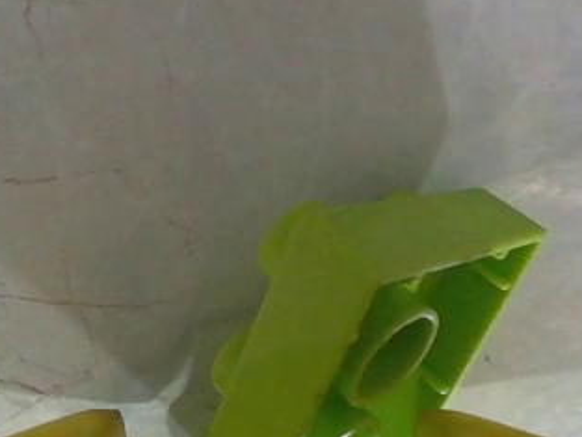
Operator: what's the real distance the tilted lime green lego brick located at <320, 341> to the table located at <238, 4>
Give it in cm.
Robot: 3.6
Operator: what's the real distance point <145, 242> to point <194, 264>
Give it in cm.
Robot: 0.7
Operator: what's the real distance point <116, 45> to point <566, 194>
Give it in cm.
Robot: 5.6
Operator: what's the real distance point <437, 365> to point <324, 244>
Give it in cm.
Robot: 2.8
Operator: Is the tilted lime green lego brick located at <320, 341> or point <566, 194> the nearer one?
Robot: tilted lime green lego brick located at <320, 341>
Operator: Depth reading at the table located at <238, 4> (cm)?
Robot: 7.6
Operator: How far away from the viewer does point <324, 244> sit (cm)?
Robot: 6.8
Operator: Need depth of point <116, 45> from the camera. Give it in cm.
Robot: 7.7
